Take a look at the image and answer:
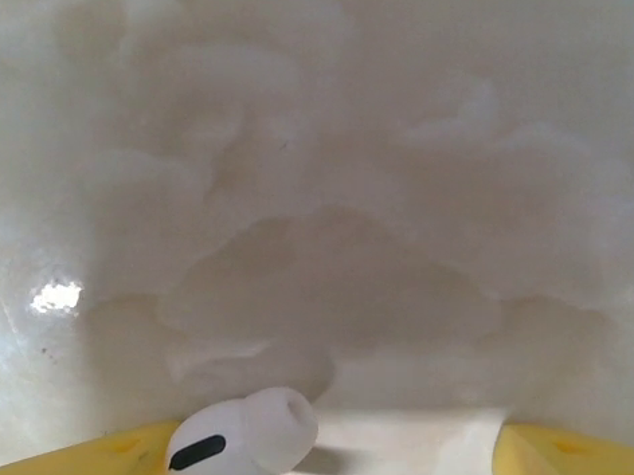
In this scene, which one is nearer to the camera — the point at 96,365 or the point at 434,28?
the point at 434,28

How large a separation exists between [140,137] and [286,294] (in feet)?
0.096

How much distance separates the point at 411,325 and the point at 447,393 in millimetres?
15

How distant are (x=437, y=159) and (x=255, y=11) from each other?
0.094 feet

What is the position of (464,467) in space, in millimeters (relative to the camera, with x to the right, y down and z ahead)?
(26, 40, 91)

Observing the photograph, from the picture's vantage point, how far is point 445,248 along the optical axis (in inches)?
2.90

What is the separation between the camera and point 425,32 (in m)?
0.062

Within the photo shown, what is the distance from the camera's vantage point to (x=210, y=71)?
6.5 cm

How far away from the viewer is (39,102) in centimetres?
6.8

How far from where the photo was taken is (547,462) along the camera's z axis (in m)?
0.071

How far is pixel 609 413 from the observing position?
0.278 feet

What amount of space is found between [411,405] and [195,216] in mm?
46

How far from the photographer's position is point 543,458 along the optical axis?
0.072m

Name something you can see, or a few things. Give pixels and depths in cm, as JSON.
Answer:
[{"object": "white earbud", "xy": [243, 450], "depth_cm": 7.8}, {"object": "counter", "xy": [356, 118], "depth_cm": 6.7}]

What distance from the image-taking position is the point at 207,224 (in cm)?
7.4

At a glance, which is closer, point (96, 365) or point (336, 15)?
point (336, 15)

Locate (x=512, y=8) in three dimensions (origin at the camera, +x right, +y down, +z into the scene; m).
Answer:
(0.023, -0.027, 0.061)
